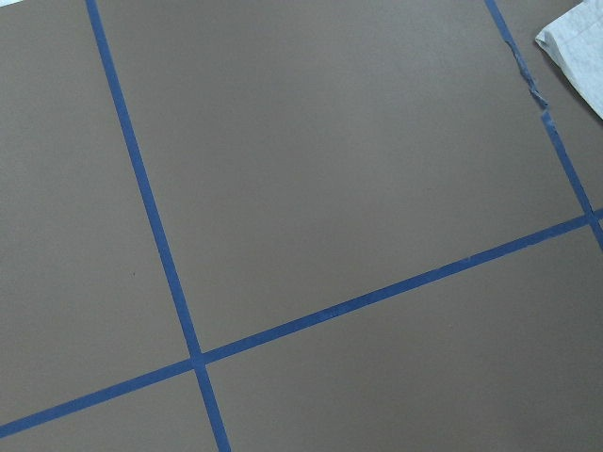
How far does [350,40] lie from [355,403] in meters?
0.35

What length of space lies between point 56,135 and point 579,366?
0.54m

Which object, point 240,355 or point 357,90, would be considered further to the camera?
point 357,90

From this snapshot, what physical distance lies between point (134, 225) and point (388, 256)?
0.788 ft

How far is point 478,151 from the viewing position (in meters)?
0.44

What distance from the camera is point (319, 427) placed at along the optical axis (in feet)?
1.26

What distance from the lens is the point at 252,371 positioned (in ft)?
1.28

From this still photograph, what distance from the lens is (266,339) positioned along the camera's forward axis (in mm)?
396

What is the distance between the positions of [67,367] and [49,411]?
0.04 m

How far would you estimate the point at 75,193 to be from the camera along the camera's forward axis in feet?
1.35

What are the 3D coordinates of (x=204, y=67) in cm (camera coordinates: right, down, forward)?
(-9.8, -16.2, 44.1)

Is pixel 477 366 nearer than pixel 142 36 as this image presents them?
Yes

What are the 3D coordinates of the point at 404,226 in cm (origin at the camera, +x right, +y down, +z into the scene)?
(9.8, -0.2, 42.0)

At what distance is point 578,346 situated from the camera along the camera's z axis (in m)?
0.41

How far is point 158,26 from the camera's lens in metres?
0.45

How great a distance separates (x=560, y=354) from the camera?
40.5 centimetres

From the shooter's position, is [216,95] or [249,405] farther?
[216,95]

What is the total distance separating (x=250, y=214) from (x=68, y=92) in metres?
0.22

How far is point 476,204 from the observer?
0.43m

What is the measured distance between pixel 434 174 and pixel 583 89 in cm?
18.7

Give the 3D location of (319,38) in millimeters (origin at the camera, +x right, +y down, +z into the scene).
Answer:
(18, -197, 452)
